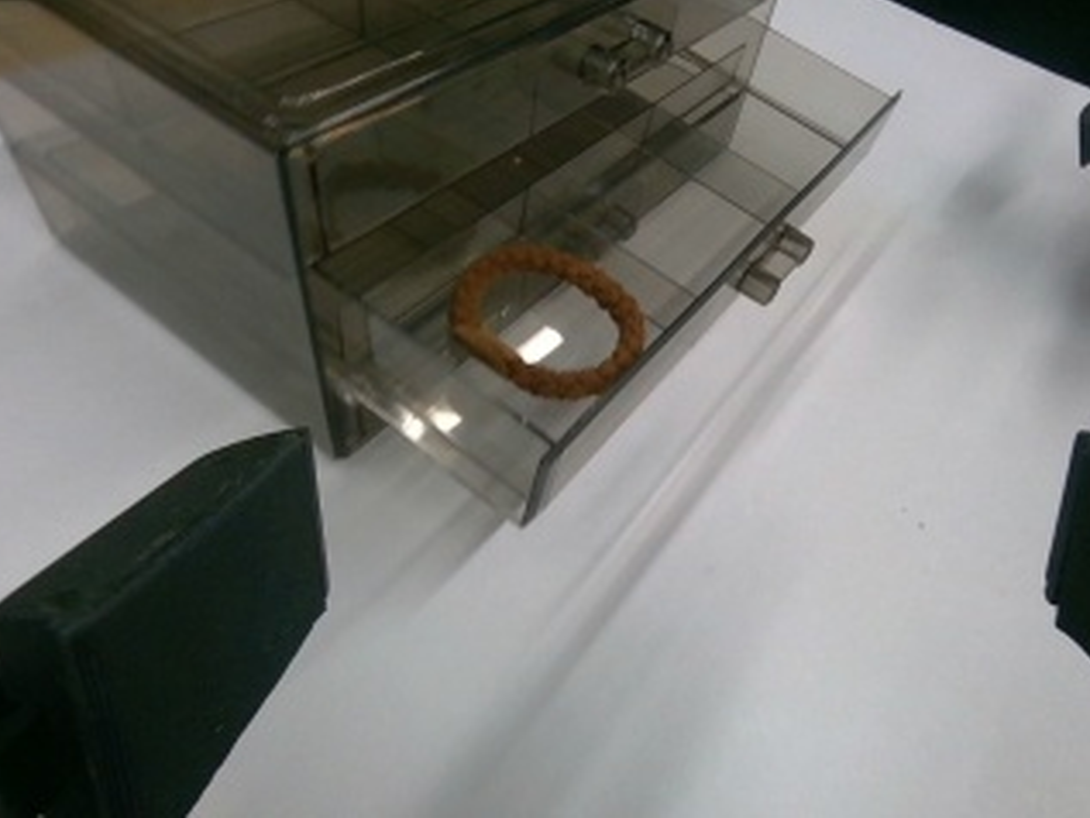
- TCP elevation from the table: 10.3 cm
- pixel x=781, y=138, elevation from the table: 2.5 cm
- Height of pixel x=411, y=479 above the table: 0.0 cm
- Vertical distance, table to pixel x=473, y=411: 6.0 cm
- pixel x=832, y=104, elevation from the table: 4.9 cm
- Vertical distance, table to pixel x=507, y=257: 3.6 cm
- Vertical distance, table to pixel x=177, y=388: 0.0 cm
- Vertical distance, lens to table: 19.4 cm
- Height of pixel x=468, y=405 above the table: 6.0 cm
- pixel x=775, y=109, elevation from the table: 3.5 cm
